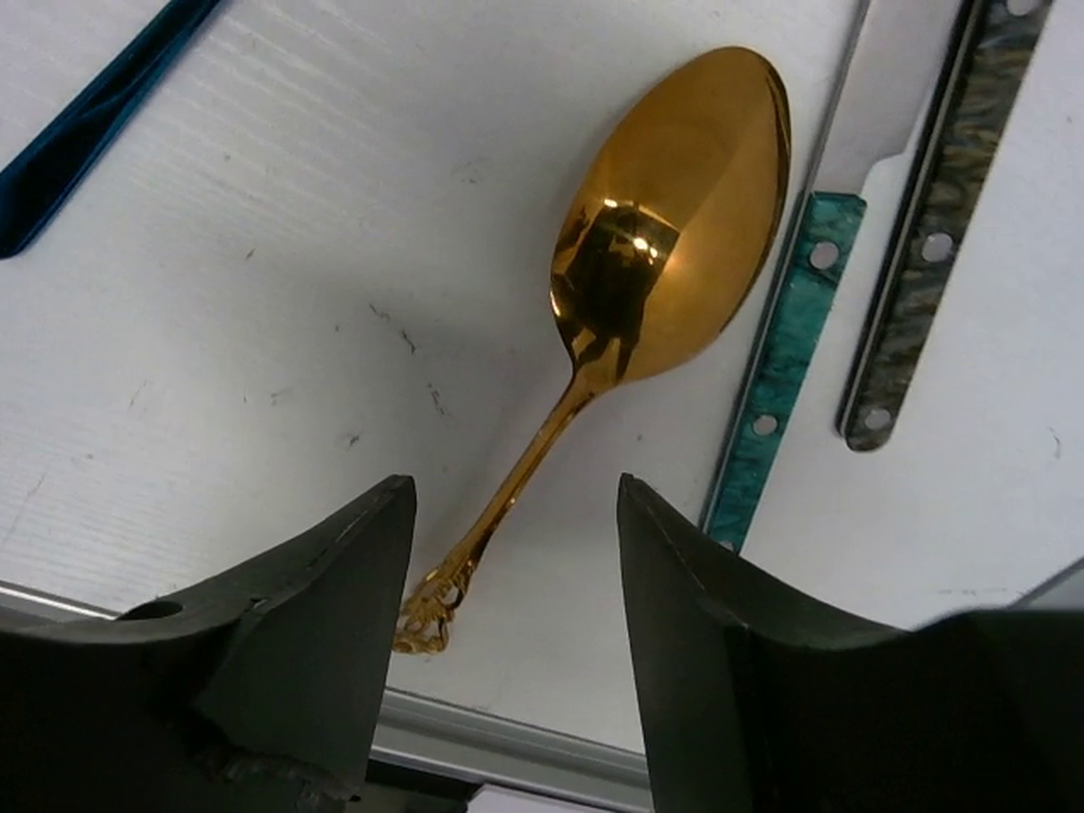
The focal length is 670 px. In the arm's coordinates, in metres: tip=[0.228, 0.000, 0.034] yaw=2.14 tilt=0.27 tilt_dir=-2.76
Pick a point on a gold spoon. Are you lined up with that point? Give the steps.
Gold spoon: at (678, 221)
Going straight down, the gripper lands at: (513, 415)
Gap right in the picture: about 0.034 m
Gap up in the picture: about 0.057 m
Picture right, in the arm's axes = (cos(yaw), sin(yaw)) = (cos(2.14), sin(2.14)) = (-0.539, 0.842)
Picture up, in the arm's axes = (-sin(yaw), cos(yaw)) = (-0.842, -0.539)
Move = gap right * picture right + gap up * picture up = 0.034 * (-0.539, 0.842) + 0.057 * (-0.842, -0.539) = (-0.066, -0.002) m
Target = tip + move = (0.228, 0.000) + (-0.066, -0.002) = (0.162, -0.002) m
Length of the move = sqrt((-0.066)^2 + (-0.002)^2) = 0.066 m
Lined up (within 0.02 m)? 0.066 >= 0.02, so no
